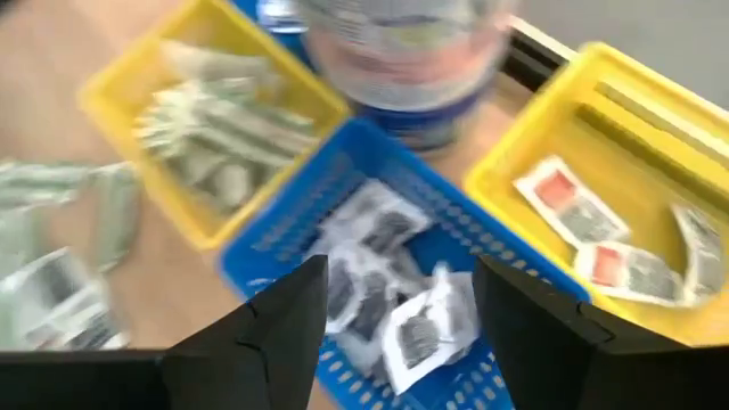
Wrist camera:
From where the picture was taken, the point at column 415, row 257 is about 231 millimetres away.
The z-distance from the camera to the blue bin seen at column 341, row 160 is 216 millimetres.
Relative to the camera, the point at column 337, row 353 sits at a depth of 192 millimetres.
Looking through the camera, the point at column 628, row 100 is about 203 millimetres away.
